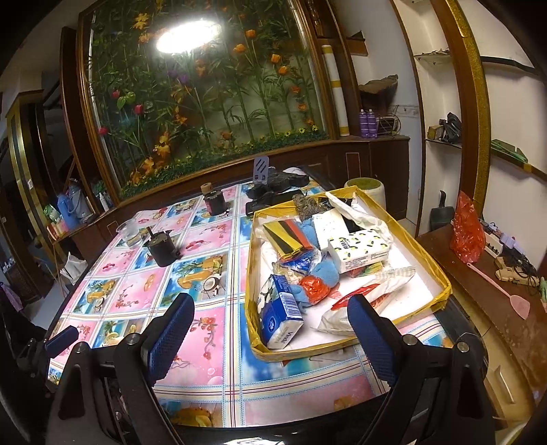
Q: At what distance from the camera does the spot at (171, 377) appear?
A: 20 cm.
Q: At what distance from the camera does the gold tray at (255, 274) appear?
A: 31 cm.
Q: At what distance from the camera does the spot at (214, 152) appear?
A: 144 cm.
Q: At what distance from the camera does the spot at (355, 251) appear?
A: 25 cm.
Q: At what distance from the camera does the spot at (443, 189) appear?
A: 103 cm.
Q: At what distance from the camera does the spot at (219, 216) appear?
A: 60 cm.
